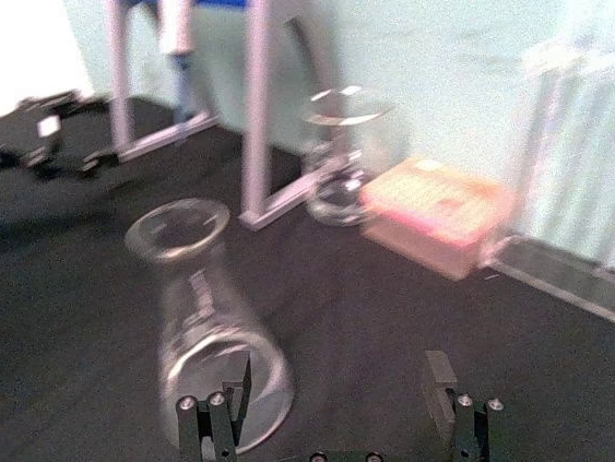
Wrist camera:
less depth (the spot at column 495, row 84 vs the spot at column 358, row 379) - The spot at column 358, row 379.
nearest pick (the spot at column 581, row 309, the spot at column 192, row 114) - The spot at column 581, row 309.
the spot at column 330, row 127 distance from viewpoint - 39 cm.
